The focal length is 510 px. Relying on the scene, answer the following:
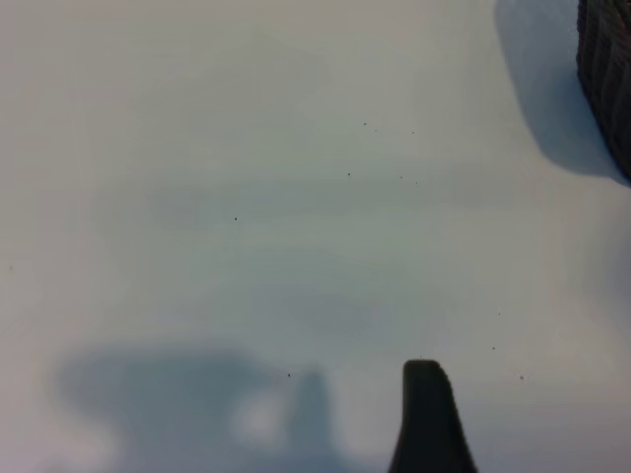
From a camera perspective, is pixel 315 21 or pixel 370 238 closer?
pixel 370 238

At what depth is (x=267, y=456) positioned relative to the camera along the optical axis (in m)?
0.268

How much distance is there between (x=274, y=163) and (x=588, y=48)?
0.802 feet

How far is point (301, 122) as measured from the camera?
40.0 cm

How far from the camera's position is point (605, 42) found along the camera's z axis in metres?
0.340

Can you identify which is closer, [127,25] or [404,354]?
[404,354]

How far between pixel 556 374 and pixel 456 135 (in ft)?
0.613

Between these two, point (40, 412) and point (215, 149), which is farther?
point (215, 149)

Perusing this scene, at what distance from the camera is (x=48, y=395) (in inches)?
11.23

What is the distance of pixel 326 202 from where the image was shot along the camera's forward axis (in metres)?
0.359

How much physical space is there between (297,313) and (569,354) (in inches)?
6.38

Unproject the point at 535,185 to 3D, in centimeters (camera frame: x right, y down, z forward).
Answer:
(15.4, -2.7, 36.9)

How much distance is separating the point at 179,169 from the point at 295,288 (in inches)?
5.07

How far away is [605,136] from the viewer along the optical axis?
382 millimetres

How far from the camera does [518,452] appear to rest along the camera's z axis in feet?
0.885

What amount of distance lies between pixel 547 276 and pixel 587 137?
5.20 inches

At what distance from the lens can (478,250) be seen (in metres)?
0.339

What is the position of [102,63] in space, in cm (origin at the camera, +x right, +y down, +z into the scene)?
(-18.7, -13.6, 43.6)

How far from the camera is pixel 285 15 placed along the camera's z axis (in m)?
0.476

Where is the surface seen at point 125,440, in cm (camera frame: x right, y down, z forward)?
(-10.4, 11.6, 27.3)

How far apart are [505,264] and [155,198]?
24.2 cm
